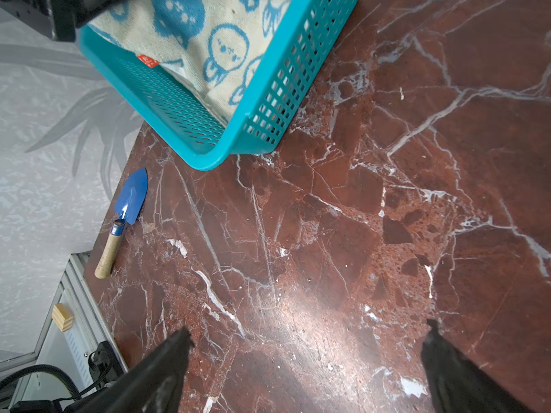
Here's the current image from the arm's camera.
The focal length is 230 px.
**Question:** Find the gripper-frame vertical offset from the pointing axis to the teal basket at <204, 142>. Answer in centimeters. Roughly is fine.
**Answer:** up: 4 cm

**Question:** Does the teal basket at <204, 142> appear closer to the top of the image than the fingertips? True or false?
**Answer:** true

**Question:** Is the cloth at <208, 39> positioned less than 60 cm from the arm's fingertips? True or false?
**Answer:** true

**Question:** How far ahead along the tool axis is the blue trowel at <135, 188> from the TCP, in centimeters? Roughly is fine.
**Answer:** 33 cm

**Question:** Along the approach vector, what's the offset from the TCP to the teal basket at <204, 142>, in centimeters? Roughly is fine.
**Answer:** 17 cm

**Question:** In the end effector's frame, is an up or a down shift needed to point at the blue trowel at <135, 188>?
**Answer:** down

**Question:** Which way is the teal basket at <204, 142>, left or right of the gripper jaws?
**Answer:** left

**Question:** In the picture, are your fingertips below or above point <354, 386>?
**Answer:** above

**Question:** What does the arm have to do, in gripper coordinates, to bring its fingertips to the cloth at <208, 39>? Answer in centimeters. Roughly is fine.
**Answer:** left: 10 cm, up: 13 cm and forward: 26 cm

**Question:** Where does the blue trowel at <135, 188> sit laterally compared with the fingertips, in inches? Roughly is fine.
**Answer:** left: 12 in

